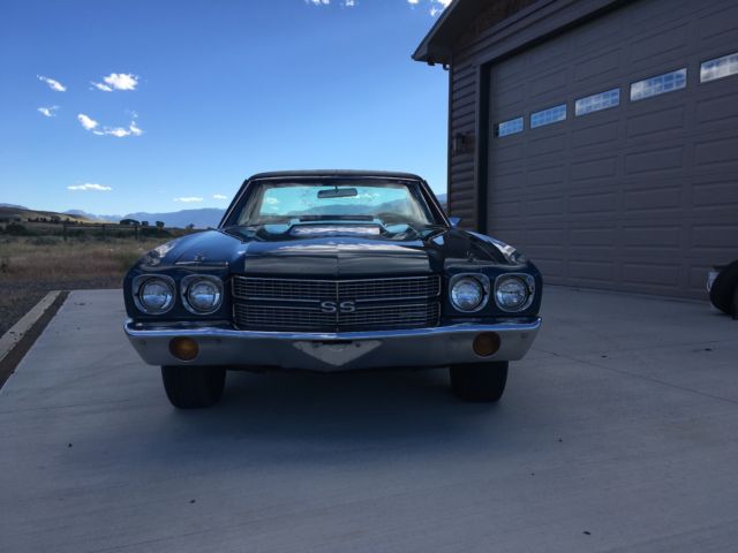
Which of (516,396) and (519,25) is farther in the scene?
(519,25)

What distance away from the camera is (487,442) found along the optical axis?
2.49 m

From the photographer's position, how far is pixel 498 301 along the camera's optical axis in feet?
8.33

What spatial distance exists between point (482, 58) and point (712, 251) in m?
5.71

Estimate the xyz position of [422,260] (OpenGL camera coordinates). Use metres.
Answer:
(0.24, 0.07, -2.49)

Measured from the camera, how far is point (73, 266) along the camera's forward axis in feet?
45.1

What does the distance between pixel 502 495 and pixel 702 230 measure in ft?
20.1

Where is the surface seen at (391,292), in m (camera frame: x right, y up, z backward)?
(0.10, -0.07, -2.46)

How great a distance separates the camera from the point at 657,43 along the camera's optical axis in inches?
288

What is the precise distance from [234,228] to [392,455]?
5.53ft

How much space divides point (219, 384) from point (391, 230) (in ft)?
4.22

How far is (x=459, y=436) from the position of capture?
258cm

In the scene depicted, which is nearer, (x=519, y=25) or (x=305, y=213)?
(x=305, y=213)

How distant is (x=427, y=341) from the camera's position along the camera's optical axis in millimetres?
2416

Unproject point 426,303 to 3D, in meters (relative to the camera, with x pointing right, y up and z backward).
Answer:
(0.26, -0.12, -2.50)

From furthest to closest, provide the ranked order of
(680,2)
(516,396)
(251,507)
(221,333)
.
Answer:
(680,2) > (516,396) > (221,333) > (251,507)

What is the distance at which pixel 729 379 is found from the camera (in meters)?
3.39

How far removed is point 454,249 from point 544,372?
1.43 m

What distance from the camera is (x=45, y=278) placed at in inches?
451

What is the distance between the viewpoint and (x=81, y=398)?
10.6ft

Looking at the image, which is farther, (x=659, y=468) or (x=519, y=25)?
(x=519, y=25)

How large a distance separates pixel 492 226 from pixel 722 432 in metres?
8.26

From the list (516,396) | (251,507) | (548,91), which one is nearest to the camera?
(251,507)
